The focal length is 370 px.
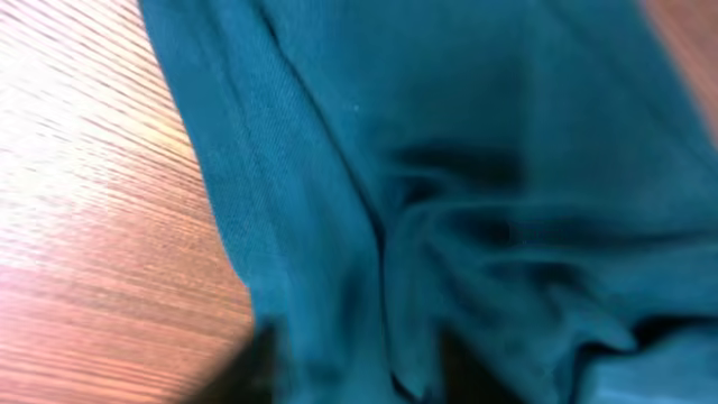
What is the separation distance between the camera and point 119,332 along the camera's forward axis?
178 mm

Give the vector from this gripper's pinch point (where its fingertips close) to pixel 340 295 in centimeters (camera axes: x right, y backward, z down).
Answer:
(-0.9, -8.8, 1.3)

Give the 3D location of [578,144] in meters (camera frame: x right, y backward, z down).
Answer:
(0.099, -0.165, -0.027)

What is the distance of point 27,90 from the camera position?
0.119m

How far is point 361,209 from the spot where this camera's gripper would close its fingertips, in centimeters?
7.2

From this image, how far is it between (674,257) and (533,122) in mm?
139

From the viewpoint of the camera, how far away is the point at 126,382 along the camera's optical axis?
195 mm

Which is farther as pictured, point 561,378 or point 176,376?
point 561,378

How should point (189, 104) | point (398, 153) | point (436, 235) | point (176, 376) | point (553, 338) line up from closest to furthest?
1. point (189, 104)
2. point (398, 153)
3. point (436, 235)
4. point (176, 376)
5. point (553, 338)

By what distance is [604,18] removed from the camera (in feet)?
0.460

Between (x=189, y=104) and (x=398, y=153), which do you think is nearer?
(x=189, y=104)

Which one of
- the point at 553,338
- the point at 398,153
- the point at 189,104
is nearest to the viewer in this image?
the point at 189,104

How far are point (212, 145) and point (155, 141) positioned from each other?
0.82 inches

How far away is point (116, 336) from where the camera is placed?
178mm

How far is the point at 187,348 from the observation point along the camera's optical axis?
191 millimetres

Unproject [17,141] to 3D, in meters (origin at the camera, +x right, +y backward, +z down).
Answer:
(-0.120, -0.126, -0.021)

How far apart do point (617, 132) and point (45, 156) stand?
0.772ft

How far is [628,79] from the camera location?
15.4 centimetres

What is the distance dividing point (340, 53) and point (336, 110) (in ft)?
0.067

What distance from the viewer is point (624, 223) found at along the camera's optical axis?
19.3 centimetres

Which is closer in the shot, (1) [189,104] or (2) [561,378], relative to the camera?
(1) [189,104]

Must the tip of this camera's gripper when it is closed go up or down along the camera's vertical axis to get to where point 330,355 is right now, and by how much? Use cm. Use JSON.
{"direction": "down", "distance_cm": 5.1}

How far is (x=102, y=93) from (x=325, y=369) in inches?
6.73

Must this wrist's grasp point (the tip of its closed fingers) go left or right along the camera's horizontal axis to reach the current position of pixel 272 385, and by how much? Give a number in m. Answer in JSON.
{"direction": "left", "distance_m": 0.020}

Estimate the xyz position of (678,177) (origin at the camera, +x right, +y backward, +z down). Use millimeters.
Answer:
(163, -185, -13)

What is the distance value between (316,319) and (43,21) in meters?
0.158

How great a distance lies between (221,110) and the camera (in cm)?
13.1
